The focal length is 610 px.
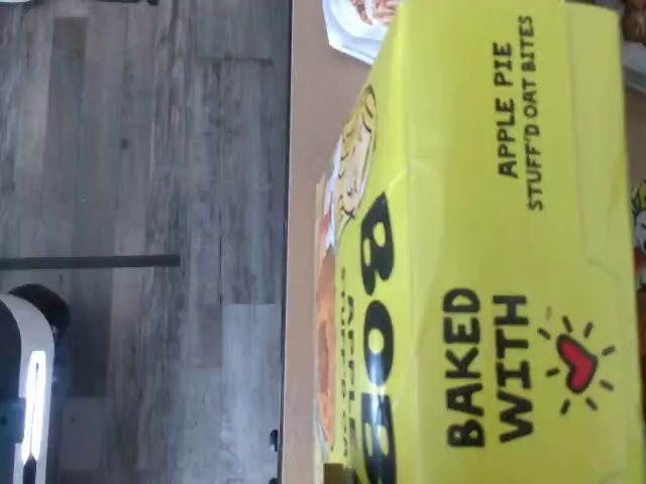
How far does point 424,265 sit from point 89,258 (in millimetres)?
942

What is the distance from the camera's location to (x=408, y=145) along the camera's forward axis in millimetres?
121

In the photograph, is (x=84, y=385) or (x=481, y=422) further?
(x=84, y=385)

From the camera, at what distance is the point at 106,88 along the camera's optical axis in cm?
101.9

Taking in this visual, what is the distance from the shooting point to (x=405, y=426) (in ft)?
0.381

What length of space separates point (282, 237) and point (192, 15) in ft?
1.369

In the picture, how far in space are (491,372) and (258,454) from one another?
34.77 inches

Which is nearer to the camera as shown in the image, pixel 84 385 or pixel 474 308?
pixel 474 308

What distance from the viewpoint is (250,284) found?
0.980 m

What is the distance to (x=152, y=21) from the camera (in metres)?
1.046

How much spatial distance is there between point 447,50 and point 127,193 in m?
0.938

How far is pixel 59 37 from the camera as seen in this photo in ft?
3.379

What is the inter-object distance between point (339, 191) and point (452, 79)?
74 millimetres

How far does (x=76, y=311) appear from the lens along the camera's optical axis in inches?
37.48

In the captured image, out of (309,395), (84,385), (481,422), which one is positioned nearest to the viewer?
(481,422)

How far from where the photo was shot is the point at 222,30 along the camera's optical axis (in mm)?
1052

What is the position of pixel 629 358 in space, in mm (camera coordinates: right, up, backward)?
(56, -20, -116)

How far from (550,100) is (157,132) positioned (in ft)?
3.161

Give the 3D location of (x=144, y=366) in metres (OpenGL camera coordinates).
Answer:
(-0.289, -0.175, -0.945)

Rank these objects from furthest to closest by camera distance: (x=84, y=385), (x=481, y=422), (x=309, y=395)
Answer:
(x=84, y=385)
(x=309, y=395)
(x=481, y=422)

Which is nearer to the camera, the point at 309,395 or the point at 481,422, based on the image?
the point at 481,422

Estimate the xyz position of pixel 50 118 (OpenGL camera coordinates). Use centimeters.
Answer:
(-45.9, 22.0, -100.3)

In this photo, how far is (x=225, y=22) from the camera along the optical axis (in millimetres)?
1056
